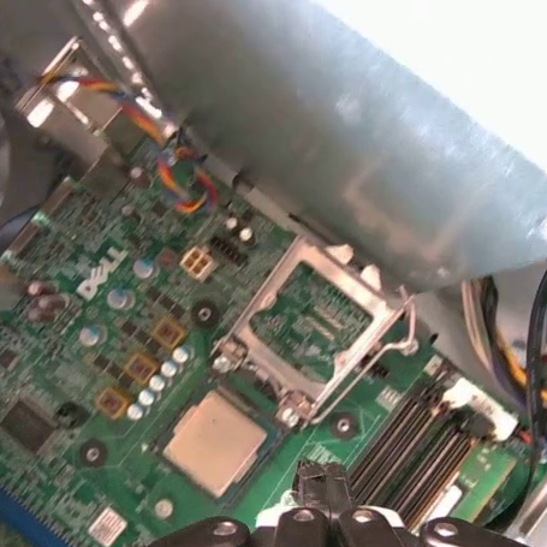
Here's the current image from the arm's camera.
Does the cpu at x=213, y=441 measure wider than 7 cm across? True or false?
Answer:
false
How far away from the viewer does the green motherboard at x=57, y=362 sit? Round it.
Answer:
20 cm
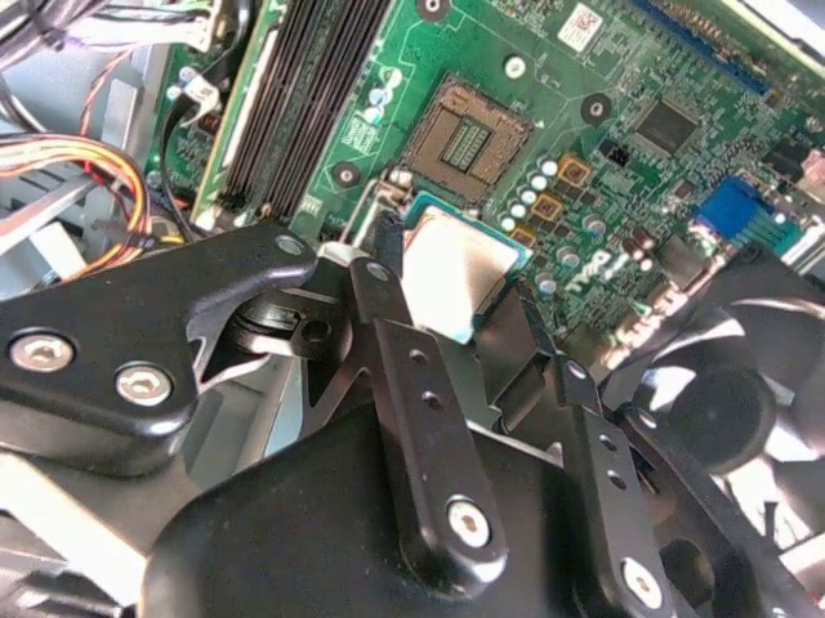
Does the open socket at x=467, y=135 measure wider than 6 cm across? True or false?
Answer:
false
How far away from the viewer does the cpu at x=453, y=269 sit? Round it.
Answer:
15 cm
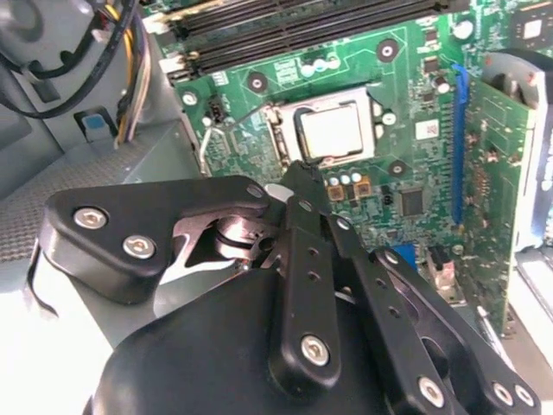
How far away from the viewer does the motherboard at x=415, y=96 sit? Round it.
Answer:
20 cm
